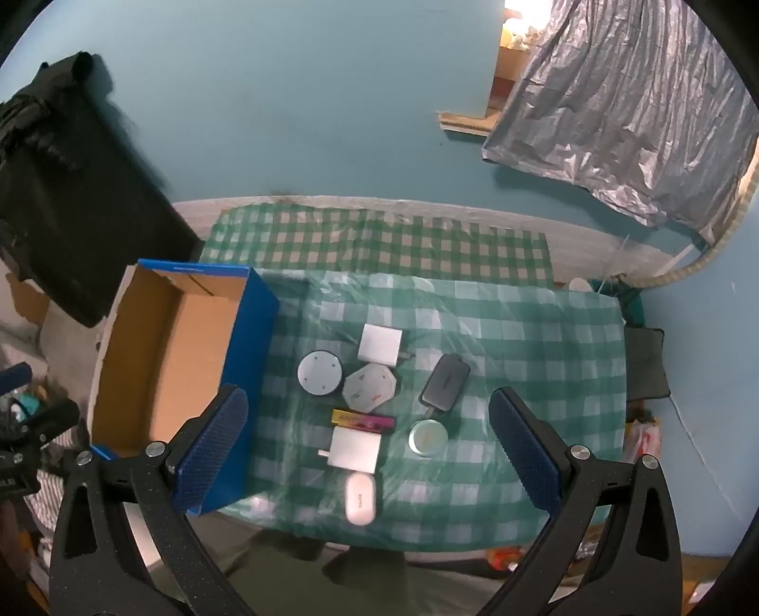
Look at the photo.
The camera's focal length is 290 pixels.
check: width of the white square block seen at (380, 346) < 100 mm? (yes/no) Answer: yes
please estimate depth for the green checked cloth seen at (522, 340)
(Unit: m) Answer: approximately 0.381 m
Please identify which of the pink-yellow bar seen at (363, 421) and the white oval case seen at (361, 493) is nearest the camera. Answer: the white oval case
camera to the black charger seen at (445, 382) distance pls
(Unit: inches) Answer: approximately 13.2 in
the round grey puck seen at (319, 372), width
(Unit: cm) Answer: approximately 5.8 cm
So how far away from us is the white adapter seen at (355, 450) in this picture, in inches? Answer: approximately 12.5 in
